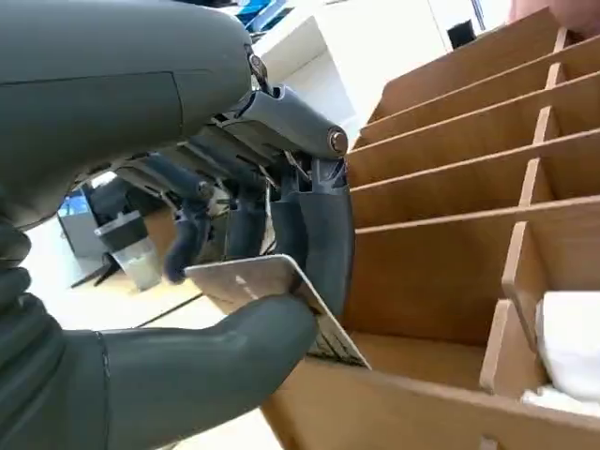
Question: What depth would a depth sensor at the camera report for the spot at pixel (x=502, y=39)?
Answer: Its depth is about 17.3cm.

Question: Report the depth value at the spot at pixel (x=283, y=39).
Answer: Depth: 40.9cm.

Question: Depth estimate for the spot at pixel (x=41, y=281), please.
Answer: Depth: 126.9cm.

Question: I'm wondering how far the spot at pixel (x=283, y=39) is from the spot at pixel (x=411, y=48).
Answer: Around 14.8cm.

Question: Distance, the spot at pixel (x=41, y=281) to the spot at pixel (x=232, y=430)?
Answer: About 129.8cm.

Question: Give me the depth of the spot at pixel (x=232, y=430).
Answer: Depth: 22.6cm.

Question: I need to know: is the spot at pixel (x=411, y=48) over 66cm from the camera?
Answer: nope

